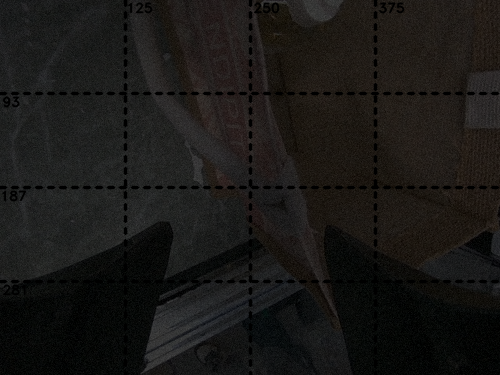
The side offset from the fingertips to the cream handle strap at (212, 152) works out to 2.5 cm left.
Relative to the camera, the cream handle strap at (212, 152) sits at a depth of 19.0 cm.
